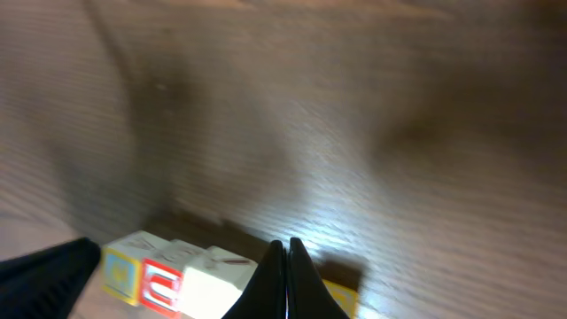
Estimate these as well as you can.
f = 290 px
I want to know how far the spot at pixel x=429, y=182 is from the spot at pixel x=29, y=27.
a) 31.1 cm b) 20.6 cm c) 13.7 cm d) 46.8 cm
a
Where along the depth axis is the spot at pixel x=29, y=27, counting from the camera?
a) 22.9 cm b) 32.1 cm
a
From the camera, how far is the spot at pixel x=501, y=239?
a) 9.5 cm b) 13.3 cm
b
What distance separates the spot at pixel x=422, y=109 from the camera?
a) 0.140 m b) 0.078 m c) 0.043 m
a
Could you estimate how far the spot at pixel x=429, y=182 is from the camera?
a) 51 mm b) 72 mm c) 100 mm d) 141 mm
d
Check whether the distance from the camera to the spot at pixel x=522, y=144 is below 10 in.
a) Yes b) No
a
